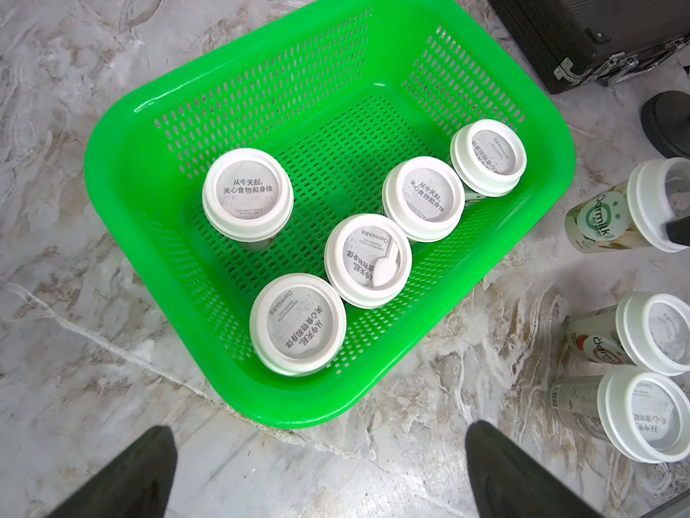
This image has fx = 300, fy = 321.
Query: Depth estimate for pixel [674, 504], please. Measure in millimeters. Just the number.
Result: 330
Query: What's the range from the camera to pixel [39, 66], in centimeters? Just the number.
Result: 30.6
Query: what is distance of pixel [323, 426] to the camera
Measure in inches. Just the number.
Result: 10.7
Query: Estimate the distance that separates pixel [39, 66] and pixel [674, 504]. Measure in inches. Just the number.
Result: 31.1
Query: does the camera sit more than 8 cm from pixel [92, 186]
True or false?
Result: true
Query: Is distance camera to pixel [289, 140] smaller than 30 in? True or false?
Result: true
